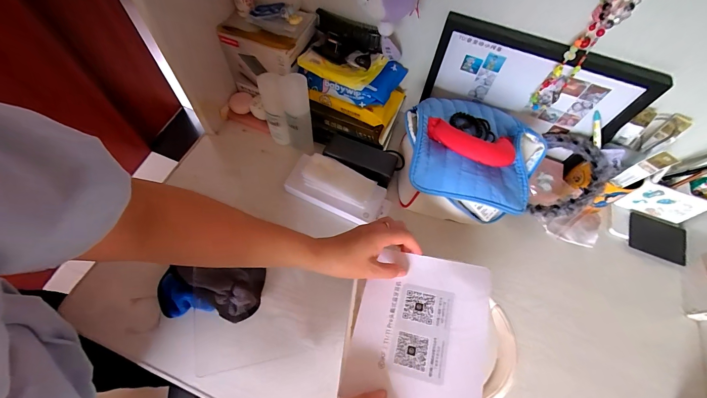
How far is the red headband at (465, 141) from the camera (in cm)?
46.8
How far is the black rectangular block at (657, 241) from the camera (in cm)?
54.5
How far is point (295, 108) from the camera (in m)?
0.515
